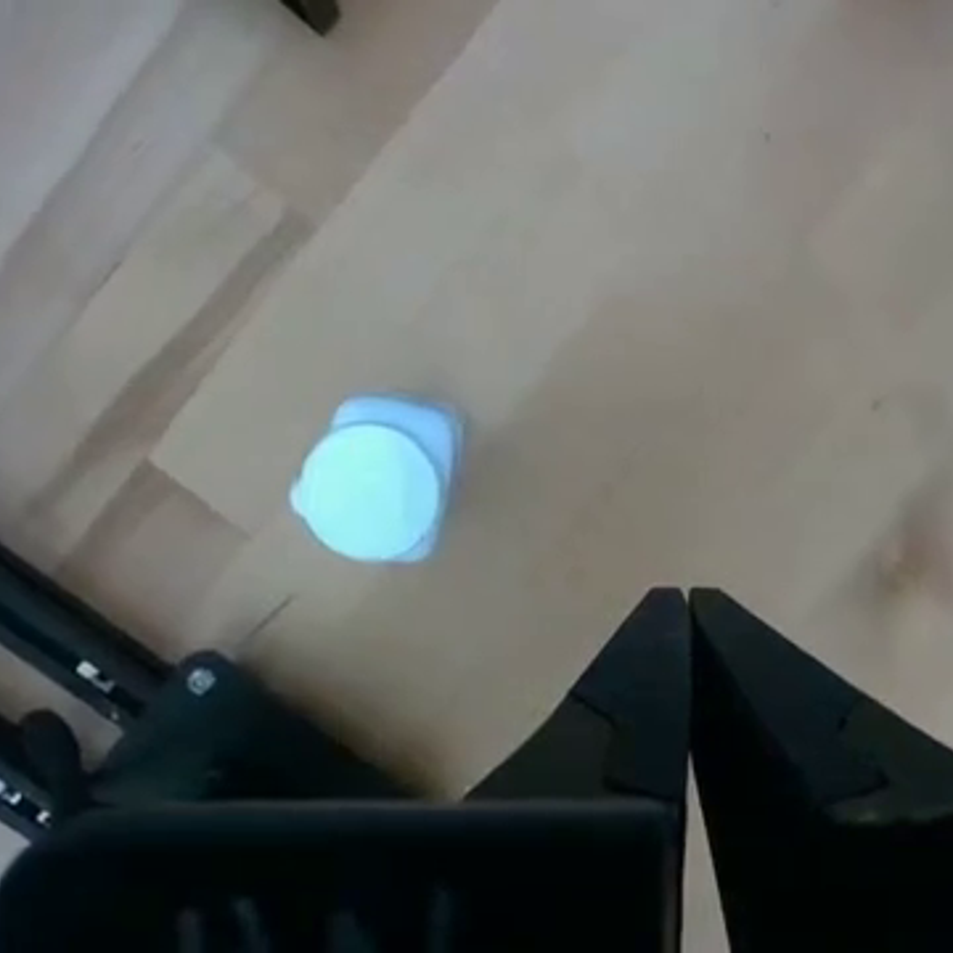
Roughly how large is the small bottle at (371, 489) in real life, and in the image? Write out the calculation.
True span ≈ 5.1 cm
Endpoints: (354, 559), (395, 395)
Span in pixels = √((395 - 354)² + (559 - 395)²) = 169 px
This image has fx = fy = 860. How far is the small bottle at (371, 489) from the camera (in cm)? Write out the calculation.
Distance = focal length × true span / span in pixels = 860 × 5.1 / 169 = 26.0 cm
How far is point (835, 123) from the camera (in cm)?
31.7
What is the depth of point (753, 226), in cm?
32.1
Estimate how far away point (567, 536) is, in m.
0.333
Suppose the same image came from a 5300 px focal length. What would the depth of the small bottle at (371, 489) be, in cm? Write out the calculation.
Distance = focal length × true span / span in pixels = 5300 × 5.1 / 169 = 159.9 cm
